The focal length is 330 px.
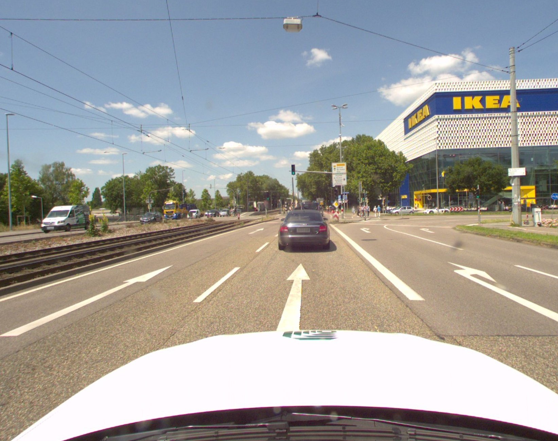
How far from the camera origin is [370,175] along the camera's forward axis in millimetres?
72955

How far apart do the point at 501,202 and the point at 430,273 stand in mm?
80832

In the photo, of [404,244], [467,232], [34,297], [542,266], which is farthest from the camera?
[467,232]

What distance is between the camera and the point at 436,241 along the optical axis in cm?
1325

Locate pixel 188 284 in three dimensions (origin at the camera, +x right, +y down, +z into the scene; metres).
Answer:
(-1.78, 1.25, 6.86)

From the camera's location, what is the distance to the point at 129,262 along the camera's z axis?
998 cm

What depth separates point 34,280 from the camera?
8647 millimetres

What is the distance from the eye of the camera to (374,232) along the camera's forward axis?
1922cm

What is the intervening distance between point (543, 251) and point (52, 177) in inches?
3806

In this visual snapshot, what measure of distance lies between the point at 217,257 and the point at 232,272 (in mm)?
2838

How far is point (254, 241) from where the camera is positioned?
15.0 meters

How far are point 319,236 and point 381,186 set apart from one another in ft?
221

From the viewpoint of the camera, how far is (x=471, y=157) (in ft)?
215

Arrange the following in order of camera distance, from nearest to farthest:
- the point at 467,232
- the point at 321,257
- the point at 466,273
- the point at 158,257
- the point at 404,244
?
the point at 466,273, the point at 321,257, the point at 158,257, the point at 404,244, the point at 467,232

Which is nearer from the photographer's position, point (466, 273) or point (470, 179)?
point (466, 273)

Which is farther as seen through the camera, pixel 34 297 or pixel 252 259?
pixel 252 259

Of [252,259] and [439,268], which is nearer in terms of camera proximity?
[439,268]

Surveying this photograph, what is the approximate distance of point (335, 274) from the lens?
740 centimetres

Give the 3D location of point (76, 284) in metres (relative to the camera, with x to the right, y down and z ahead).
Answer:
(-4.08, 1.27, 7.18)

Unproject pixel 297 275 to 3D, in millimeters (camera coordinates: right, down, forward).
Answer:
(454, 1197, 7392)

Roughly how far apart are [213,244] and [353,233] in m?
8.23

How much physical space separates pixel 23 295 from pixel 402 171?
74.7 meters

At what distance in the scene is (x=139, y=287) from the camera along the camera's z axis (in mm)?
6685
